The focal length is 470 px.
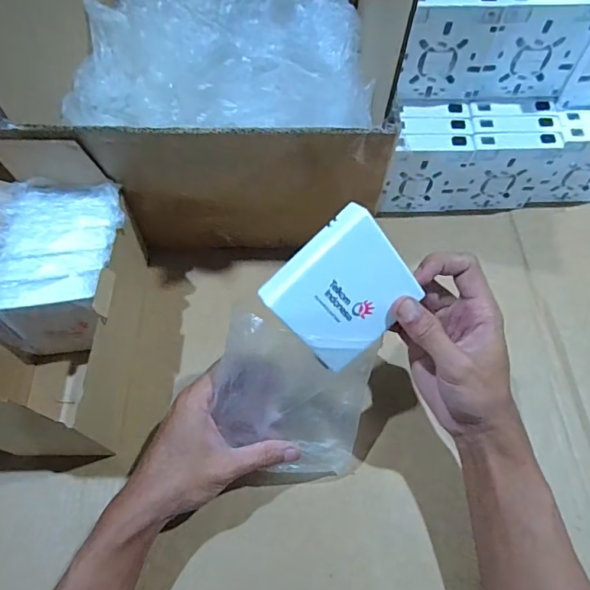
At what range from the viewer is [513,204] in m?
0.534

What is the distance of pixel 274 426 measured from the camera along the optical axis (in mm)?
359

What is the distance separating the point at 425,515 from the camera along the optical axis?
0.372 metres

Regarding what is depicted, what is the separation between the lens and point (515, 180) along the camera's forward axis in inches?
19.95

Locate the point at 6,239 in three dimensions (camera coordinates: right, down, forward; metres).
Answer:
(-0.231, -0.041, 0.381)

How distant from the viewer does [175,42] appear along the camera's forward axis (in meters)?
0.493

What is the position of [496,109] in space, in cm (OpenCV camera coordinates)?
(19.8, -17.6, 49.2)

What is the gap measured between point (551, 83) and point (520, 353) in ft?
0.852

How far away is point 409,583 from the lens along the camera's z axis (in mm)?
348

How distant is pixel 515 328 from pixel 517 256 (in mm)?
89

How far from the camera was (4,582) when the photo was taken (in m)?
0.339

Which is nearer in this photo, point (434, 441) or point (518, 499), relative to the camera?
point (518, 499)

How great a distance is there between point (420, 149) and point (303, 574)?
0.393 meters

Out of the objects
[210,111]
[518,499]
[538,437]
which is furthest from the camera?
[210,111]

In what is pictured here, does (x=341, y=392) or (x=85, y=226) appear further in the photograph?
(x=85, y=226)

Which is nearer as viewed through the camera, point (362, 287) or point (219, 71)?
point (362, 287)

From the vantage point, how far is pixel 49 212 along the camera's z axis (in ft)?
1.303

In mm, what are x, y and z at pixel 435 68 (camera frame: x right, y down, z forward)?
(129, -203, 466)

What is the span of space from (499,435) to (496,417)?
14mm

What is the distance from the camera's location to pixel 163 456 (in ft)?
1.048

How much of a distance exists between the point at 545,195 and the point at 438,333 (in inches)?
11.99

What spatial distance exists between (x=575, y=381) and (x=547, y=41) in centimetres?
30.6

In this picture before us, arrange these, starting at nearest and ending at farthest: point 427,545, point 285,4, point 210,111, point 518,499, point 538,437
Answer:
point 518,499, point 427,545, point 538,437, point 210,111, point 285,4
